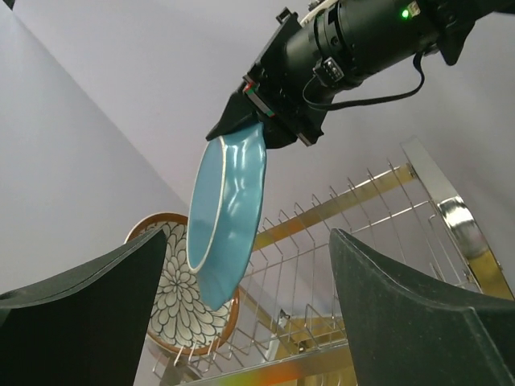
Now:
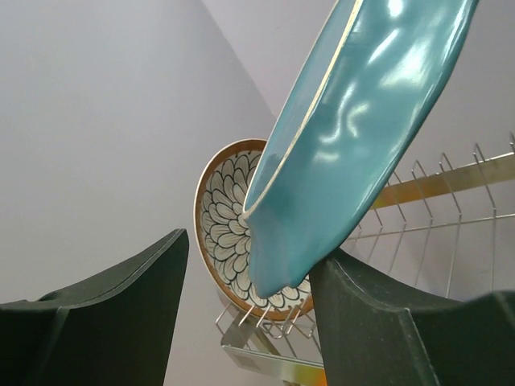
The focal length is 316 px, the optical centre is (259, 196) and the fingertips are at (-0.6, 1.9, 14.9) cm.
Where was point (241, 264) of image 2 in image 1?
[165, 317]
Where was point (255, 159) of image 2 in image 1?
[175, 228]
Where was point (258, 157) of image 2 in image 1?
[178, 227]
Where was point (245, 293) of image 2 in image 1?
[172, 340]
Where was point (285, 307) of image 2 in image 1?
[206, 343]
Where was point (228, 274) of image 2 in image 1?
[156, 328]
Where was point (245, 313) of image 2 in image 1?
[176, 355]
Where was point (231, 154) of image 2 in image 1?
[151, 223]
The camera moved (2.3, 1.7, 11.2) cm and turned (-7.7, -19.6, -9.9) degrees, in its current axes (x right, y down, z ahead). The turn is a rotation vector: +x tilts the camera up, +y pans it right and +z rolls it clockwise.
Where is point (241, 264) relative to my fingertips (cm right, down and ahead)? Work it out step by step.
In image 1: (165, 317)
Lens distortion: small, but the shift is too small to rely on once the turn is undone
Depth ≈ 34.3 cm
Right of the camera = (x - centre x) × depth / focal length = (241 - 259) × 34.3 / 316 = -2.0 cm
Down from the camera = (y - centre y) × depth / focal length = (264 - 196) × 34.3 / 316 = 7.4 cm
Offset = (right, down, depth) - fingertips = (-2.0, 7.4, 34.3) - (-0.6, 1.9, 14.9) = (-1.4, 5.5, 19.4) cm
Is that point where the fingertips would close? no
